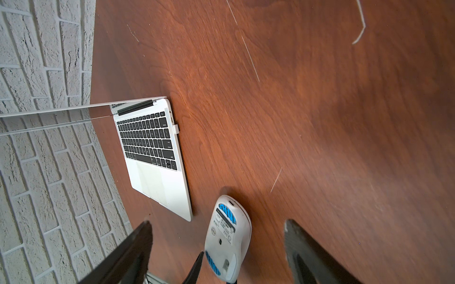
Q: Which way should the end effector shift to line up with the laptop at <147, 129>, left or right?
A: Left, judging by the image.
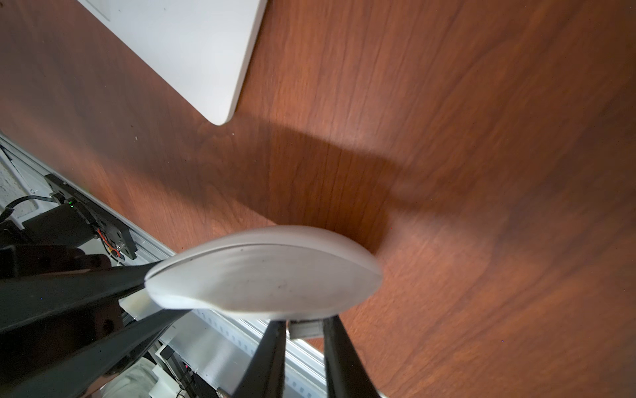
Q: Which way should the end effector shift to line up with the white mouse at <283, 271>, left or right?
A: Left, judging by the image.
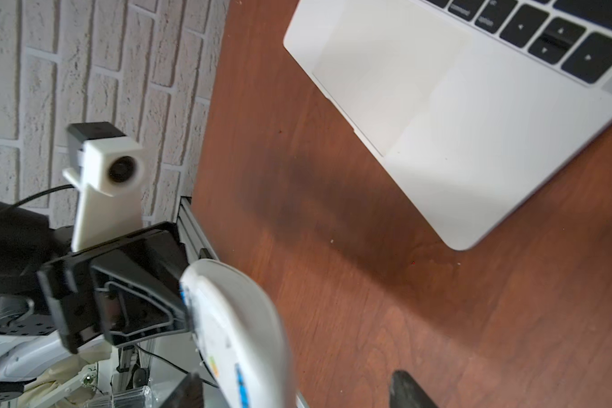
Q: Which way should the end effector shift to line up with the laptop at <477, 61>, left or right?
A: Right, judging by the image.
